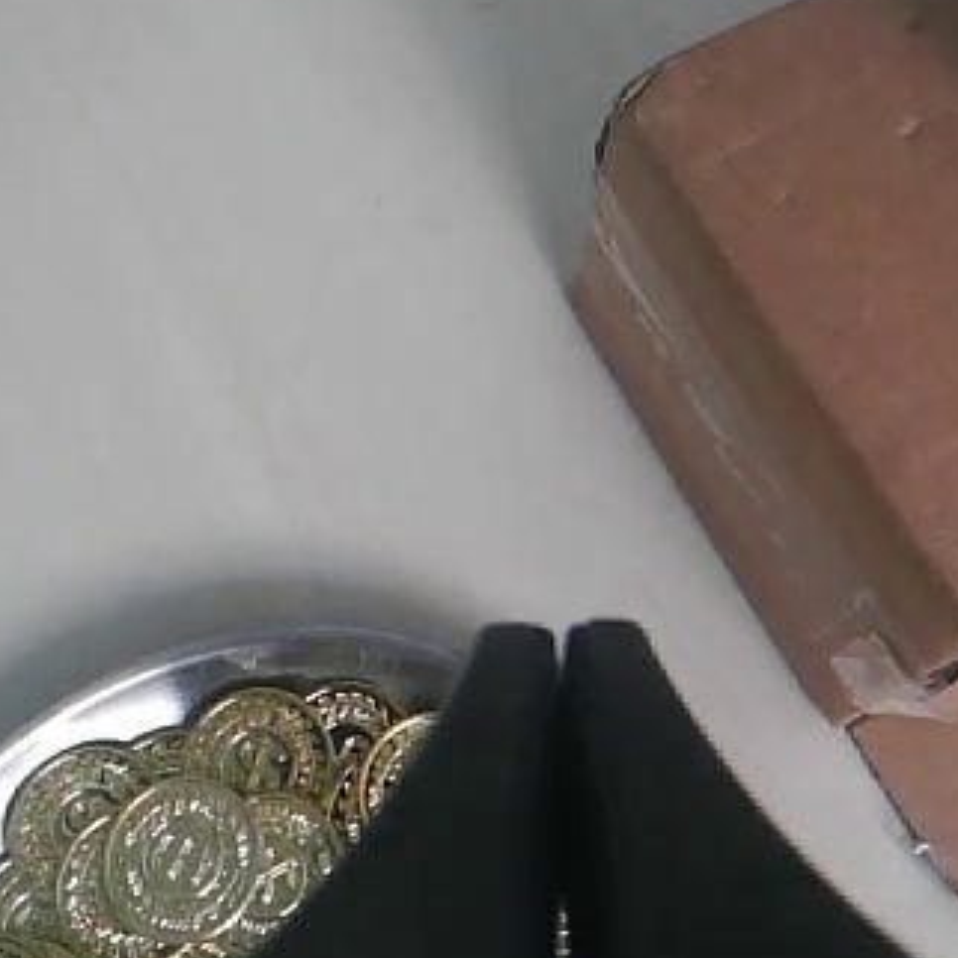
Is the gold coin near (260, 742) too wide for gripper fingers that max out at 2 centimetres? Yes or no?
yes
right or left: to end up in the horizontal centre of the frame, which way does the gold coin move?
right
